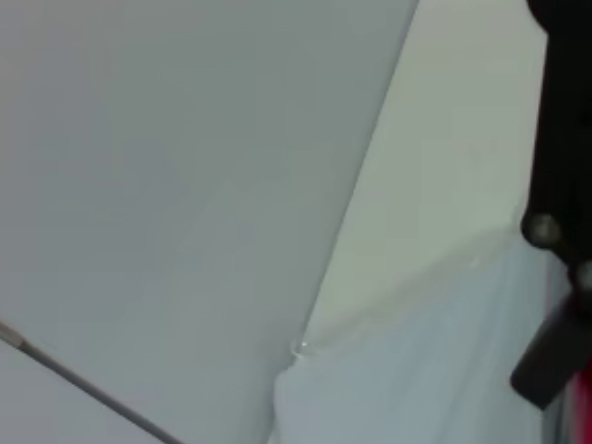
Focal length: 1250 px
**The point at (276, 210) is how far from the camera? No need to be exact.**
Approx. 0.48 m.

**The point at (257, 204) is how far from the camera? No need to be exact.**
Approx. 0.47 m.

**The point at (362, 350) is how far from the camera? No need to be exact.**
Approx. 0.46 m.

